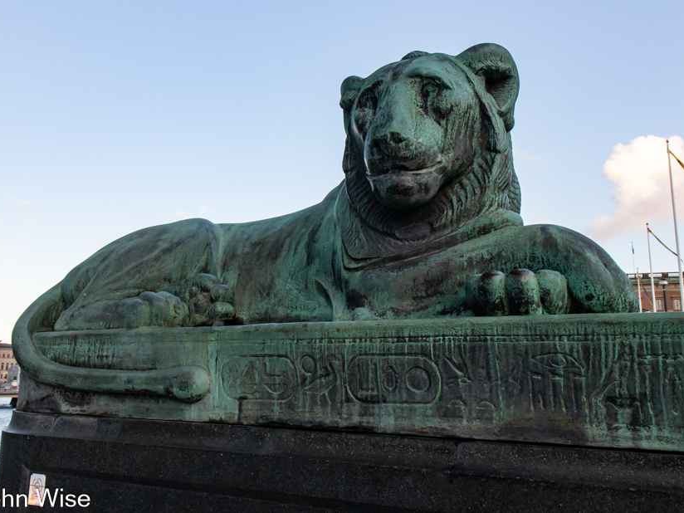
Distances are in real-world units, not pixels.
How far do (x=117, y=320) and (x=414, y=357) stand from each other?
1.64 metres

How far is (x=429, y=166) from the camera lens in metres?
2.48

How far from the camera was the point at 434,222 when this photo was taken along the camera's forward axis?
8.70ft

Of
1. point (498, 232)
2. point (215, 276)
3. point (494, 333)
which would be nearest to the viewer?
point (494, 333)

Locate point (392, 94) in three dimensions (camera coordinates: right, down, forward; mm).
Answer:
(227, -733, 2571)

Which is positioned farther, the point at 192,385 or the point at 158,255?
the point at 158,255

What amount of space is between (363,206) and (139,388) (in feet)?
4.52

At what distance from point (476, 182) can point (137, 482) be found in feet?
6.79

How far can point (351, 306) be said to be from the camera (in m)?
2.71

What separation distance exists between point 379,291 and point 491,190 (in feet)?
2.31

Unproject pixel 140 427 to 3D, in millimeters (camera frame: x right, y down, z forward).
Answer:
(-946, 802, 2684)

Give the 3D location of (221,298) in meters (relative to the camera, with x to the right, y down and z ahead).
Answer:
(-0.67, 0.23, 3.16)

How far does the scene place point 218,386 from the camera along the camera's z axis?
258 centimetres

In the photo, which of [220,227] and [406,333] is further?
[220,227]

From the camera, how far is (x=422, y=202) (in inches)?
100

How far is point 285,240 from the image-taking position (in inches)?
129

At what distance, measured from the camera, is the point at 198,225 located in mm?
3555

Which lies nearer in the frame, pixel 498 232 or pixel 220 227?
pixel 498 232

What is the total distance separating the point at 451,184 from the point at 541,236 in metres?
0.48

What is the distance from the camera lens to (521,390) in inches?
79.3

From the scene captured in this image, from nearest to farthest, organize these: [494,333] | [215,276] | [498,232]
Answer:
[494,333]
[498,232]
[215,276]

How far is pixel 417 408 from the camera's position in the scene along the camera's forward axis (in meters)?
2.17

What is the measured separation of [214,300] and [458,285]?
1.40 meters
